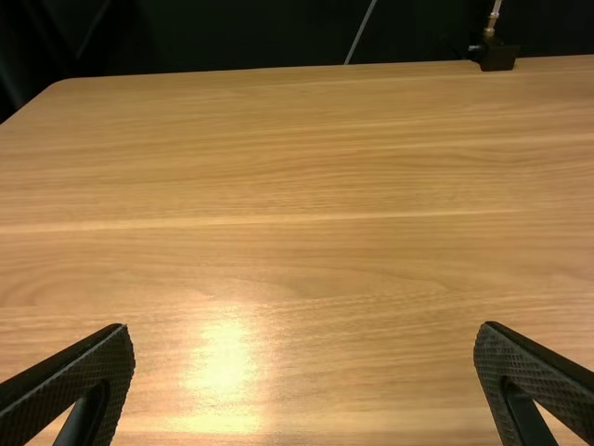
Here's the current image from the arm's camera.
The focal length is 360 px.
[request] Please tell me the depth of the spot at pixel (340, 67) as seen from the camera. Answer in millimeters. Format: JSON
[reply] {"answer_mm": 558}
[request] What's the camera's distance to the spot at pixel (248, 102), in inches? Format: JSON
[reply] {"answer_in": 19.0}
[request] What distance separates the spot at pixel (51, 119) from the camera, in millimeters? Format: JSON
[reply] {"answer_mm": 476}
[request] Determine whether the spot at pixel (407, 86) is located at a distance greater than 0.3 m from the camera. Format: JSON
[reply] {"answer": true}
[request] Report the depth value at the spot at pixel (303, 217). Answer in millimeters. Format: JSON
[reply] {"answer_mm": 313}
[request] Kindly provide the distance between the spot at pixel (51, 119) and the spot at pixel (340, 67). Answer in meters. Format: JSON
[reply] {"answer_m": 0.412}
